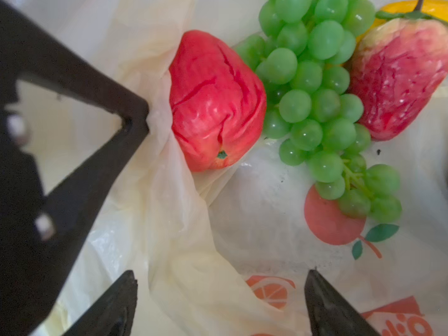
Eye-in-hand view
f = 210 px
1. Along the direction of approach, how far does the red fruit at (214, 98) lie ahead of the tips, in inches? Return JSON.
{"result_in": 1.4}
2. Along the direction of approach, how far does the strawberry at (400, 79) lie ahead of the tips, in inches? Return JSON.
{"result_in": 2.7}
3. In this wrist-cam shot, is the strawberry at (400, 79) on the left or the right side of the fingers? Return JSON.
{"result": "right"}
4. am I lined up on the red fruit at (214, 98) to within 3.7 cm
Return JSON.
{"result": false}
